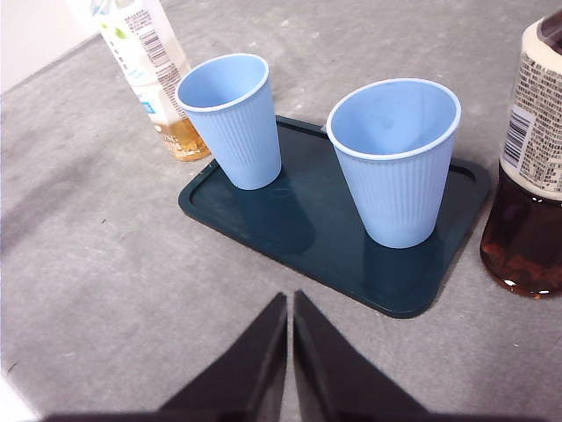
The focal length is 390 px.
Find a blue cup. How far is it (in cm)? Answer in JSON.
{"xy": [247, 142], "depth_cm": 34.4}
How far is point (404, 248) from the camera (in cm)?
31.3
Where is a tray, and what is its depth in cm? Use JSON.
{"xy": [299, 220], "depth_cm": 35.7}
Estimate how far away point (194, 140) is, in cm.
44.0
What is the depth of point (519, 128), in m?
0.19
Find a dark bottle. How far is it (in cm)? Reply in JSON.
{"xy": [522, 239], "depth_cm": 23.7}
